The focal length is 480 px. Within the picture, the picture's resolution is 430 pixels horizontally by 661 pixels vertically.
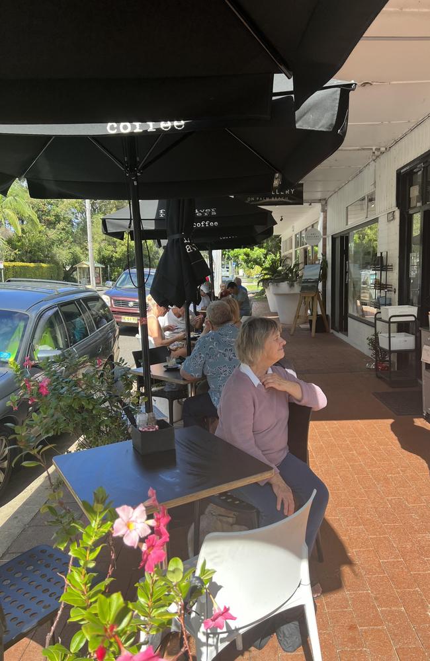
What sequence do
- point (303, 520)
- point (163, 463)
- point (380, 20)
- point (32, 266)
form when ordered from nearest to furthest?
1. point (303, 520)
2. point (163, 463)
3. point (380, 20)
4. point (32, 266)

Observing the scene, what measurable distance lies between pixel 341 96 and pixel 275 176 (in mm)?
1468

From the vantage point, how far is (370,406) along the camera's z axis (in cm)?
601

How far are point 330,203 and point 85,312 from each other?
28.3 ft

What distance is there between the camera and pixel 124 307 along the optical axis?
1465 centimetres

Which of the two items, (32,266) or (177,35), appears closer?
(177,35)

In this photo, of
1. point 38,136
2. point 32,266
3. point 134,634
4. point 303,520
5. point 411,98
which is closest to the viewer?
point 134,634

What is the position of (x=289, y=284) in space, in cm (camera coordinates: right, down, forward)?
(239, -148, 1534)

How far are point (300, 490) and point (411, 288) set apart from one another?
5324 millimetres

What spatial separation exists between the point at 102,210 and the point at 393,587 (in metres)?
58.3

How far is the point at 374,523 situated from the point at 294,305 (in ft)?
40.6

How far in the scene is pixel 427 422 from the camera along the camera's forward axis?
5.32 meters

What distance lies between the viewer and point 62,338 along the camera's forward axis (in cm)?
560

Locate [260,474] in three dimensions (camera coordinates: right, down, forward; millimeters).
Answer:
(214, 679, 2254)

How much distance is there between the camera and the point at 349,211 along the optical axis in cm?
1091

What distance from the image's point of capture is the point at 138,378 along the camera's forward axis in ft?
15.0

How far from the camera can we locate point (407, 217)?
723cm

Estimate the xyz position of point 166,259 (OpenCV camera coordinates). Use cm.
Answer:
(-46, -67, 451)

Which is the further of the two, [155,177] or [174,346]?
[174,346]

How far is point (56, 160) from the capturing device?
3.75 m

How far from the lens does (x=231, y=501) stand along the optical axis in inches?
111

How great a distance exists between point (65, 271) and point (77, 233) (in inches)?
181

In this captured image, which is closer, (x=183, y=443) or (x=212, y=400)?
(x=183, y=443)
